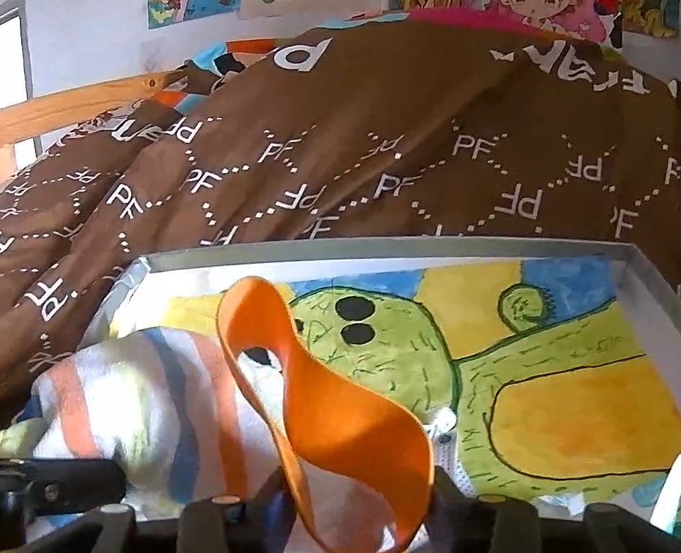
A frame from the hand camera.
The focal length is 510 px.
Q: Let me know the depth of point (389, 79). Use m. Roughly is fine.
A: Roughly 0.48 m
Q: Let me know the depth of point (437, 380). Use m. Roughly is fine.
A: Roughly 0.27 m
Q: Let me know the depth of point (260, 312). Use m. Roughly is fine.
A: Roughly 0.15 m
Q: Let me know the depth of point (557, 345). Use m. Roughly is fine.
A: Roughly 0.29 m
Q: Let me know the depth of point (475, 367). Use m. Roughly is fine.
A: Roughly 0.28 m
